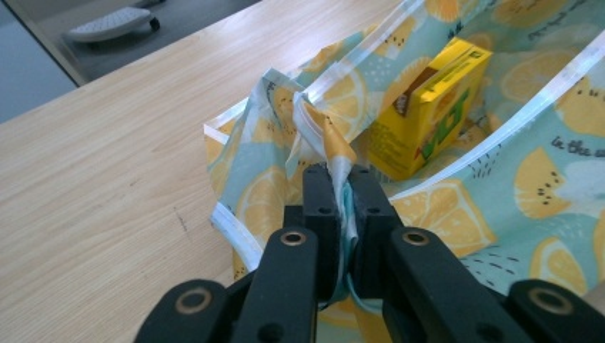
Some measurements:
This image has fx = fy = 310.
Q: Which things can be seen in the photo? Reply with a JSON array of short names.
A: ["robot gripper", "fabric bag", "small drink carton", "table", "chair base"]
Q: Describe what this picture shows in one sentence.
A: A black gripper pinches the edge of a light blue, lemon-patterned fabric bag on a wooden table, with a small yellow carton lying in the bag.
Q: Is the surface at x=244, y=56 in front of the surface at x=44, y=32, as seen from the camera? Write 1 for yes and 0 for no.
A: 1
Q: depth from camera for the surface at x=361, y=275
(in cm)
A: 8.0 cm
Q: How much distance separates the camera from the carton @ x=430, y=107 in cm?
A: 17.9 cm
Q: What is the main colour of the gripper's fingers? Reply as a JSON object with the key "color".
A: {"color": "black"}
